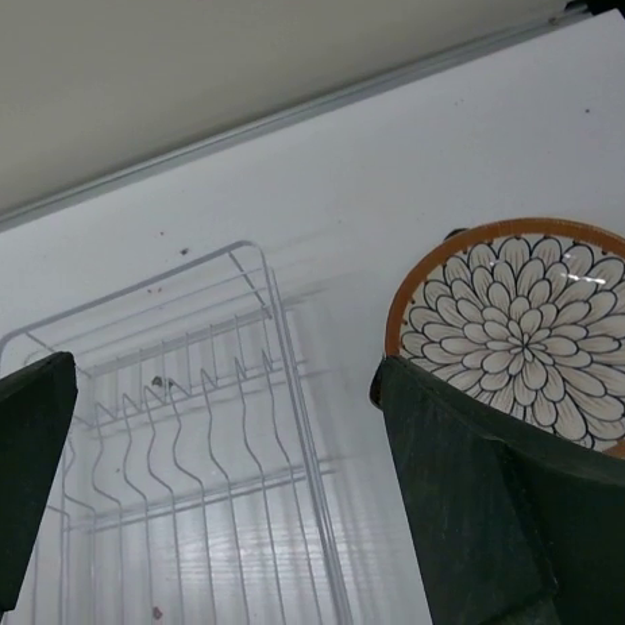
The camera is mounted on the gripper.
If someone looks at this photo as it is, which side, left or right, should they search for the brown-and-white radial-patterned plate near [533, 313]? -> Right.
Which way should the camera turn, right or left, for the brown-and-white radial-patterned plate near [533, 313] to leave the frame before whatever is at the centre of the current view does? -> Left.
